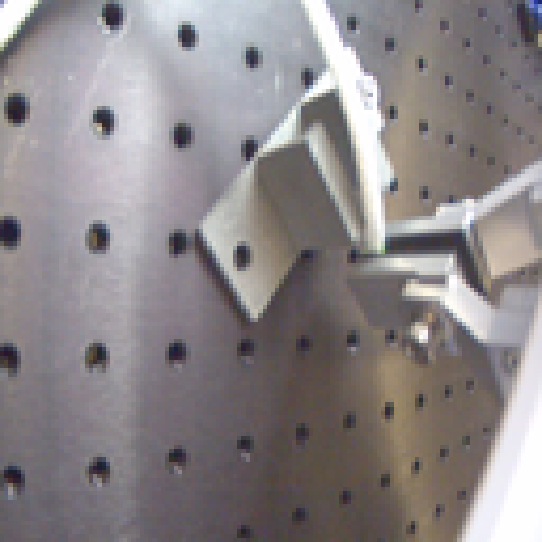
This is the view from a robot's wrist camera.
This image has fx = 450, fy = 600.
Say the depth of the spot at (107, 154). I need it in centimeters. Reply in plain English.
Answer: The camera is separated from the spot at (107, 154) by 11.7 cm.
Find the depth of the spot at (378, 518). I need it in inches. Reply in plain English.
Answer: The depth of the spot at (378, 518) is 7.4 in.
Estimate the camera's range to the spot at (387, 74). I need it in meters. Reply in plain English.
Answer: The spot at (387, 74) is at a depth of 0.188 m.
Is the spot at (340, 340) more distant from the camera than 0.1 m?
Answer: yes
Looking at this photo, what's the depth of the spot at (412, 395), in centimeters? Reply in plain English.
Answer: The camera sees the spot at (412, 395) at a depth of 20.1 cm.
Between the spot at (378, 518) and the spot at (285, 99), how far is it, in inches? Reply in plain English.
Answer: The distance from the spot at (285, 99) to the spot at (378, 518) is 5.6 in.
